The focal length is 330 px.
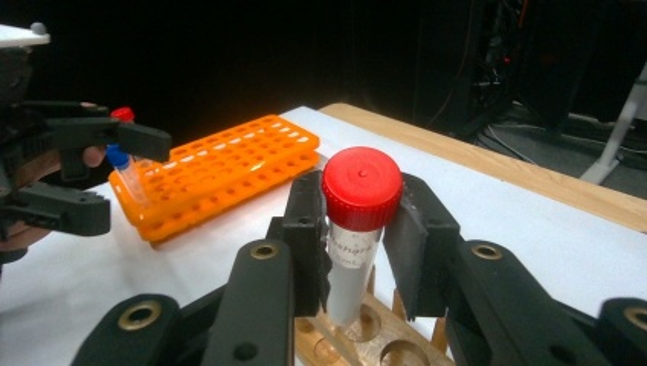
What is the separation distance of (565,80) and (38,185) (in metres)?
1.786

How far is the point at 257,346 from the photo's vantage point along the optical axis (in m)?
0.045

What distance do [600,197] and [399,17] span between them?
124.1cm

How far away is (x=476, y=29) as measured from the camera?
1.358 meters

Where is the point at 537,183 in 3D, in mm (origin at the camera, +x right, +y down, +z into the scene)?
(280, 2, 430)

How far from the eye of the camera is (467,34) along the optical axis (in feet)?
4.460

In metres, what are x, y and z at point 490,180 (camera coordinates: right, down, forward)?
(0.209, -0.002, 0.412)

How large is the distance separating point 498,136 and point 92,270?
1.902 meters

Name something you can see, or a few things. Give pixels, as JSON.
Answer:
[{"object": "red-capped tube", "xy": [356, 229]}]

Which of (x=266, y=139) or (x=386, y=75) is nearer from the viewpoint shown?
(x=266, y=139)

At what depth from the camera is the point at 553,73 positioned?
153.0cm

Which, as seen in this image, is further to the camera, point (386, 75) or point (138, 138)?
point (386, 75)

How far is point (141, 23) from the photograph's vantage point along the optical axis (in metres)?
0.864

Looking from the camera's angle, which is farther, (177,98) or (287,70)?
(287,70)

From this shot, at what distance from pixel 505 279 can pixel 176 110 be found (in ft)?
3.640

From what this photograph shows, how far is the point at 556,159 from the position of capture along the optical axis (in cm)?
157.1

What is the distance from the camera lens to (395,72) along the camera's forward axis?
1533mm

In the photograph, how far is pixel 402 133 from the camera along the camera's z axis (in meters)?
0.576
